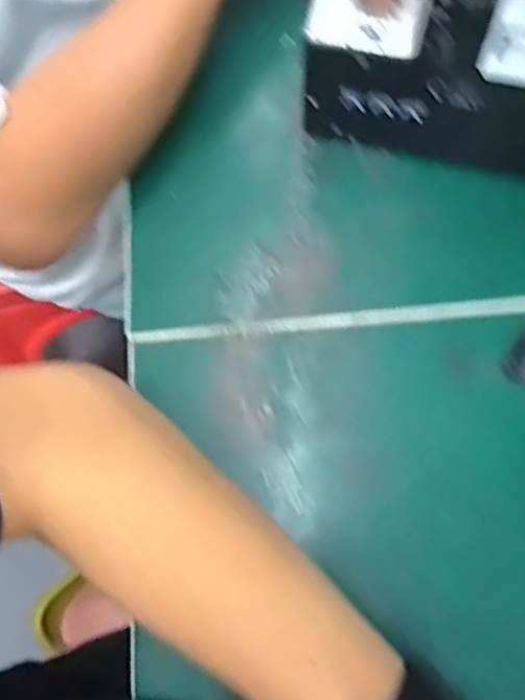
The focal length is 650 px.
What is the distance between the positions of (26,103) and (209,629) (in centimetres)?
24.9

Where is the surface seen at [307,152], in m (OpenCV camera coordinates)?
(0.028, -0.122, 0.383)

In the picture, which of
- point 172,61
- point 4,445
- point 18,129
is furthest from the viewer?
point 172,61

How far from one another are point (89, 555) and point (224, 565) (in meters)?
0.053

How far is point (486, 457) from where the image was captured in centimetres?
33.4

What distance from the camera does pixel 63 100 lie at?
31.6 centimetres

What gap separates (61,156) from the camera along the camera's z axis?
0.327 meters

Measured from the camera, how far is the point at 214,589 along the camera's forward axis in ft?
0.878

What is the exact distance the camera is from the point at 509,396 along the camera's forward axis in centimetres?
33.6

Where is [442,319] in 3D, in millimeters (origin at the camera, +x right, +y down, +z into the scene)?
(99, -18, 347)

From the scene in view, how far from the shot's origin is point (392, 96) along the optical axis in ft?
1.091

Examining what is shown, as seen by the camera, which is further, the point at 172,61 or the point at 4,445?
the point at 172,61

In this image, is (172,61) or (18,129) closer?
(18,129)

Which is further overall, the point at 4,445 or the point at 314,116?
the point at 314,116

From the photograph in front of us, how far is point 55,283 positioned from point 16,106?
0.978 ft

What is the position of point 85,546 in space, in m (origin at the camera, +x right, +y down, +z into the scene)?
(-0.068, 0.075, 0.264)

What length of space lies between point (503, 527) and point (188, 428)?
169 millimetres

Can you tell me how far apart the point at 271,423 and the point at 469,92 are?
0.200 m

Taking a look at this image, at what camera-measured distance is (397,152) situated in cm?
37.1

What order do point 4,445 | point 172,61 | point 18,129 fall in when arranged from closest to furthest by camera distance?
1. point 4,445
2. point 18,129
3. point 172,61

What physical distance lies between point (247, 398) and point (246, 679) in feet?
0.446

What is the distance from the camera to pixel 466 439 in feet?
1.103

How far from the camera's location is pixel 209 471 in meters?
0.282
